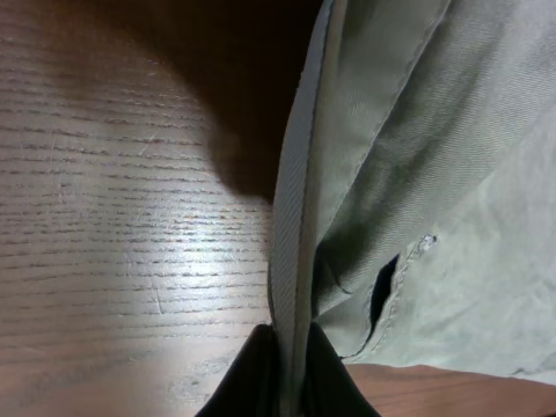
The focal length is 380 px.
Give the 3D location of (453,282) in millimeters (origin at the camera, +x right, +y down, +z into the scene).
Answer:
(103, 43, 220)

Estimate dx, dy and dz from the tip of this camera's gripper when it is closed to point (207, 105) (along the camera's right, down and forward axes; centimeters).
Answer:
(-2.3, -6.9, 3.4)

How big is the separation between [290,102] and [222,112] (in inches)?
0.98

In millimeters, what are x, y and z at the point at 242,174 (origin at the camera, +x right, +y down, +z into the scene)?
(-14, -13, 146)

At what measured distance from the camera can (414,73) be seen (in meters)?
0.14

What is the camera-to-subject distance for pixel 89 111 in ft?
0.39

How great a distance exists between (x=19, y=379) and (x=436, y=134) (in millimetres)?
208

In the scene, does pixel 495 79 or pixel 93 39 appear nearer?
pixel 93 39

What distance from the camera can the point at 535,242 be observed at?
226 millimetres

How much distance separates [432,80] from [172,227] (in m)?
0.12

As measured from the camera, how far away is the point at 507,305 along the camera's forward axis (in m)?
0.25

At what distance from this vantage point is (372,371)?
0.804 ft

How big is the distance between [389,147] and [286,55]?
0.06 m

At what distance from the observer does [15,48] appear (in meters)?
0.10

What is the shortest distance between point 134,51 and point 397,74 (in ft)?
0.31

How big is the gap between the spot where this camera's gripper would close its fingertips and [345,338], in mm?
128

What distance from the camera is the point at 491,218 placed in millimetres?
205

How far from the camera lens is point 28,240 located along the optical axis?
134 millimetres

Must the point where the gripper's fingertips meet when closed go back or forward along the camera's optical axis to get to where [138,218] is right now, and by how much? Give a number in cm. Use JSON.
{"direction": "forward", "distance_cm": 4.7}

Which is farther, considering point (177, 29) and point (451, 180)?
point (451, 180)

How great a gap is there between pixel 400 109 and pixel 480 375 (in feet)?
0.84

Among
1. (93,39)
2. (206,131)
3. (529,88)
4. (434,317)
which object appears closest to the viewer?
(93,39)

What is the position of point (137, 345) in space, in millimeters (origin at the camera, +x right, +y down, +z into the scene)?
(-65, 64, 174)

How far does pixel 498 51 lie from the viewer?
0.486 ft

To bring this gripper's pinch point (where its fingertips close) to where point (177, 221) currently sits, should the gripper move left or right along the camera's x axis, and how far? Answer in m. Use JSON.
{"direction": "left", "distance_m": 0.039}

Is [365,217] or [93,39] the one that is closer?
[93,39]

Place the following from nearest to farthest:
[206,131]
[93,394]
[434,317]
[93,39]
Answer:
[93,39] → [206,131] → [93,394] → [434,317]
